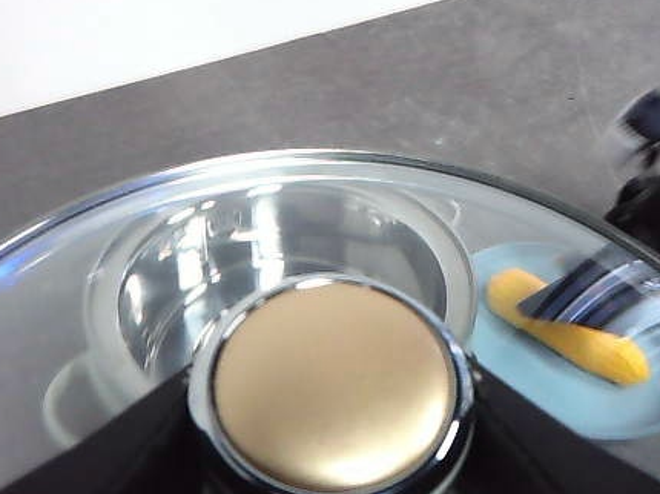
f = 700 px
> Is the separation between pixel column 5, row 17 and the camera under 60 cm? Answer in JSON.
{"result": false}
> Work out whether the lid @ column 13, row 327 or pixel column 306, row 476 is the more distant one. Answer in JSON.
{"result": "lid @ column 13, row 327"}
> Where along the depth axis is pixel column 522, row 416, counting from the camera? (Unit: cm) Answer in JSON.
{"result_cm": 10.3}
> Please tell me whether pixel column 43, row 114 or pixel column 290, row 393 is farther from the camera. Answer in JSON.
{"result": "pixel column 43, row 114"}
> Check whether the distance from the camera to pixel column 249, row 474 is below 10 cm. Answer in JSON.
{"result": true}
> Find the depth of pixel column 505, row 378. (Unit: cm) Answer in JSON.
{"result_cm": 49.5}
